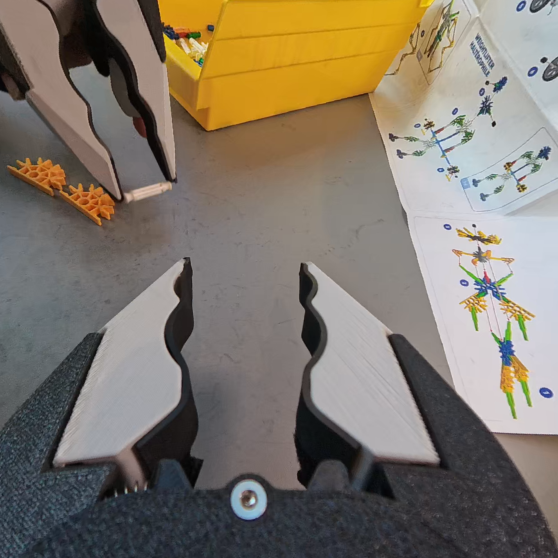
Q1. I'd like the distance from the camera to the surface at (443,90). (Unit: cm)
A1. 38.6cm

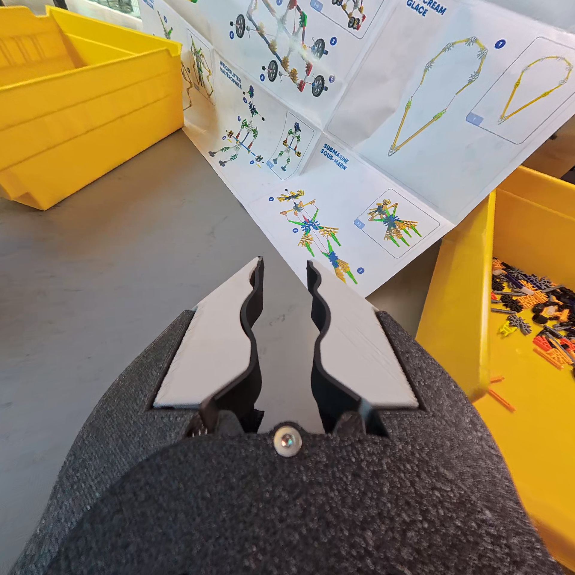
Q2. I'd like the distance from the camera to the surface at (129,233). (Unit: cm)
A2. 24.7cm

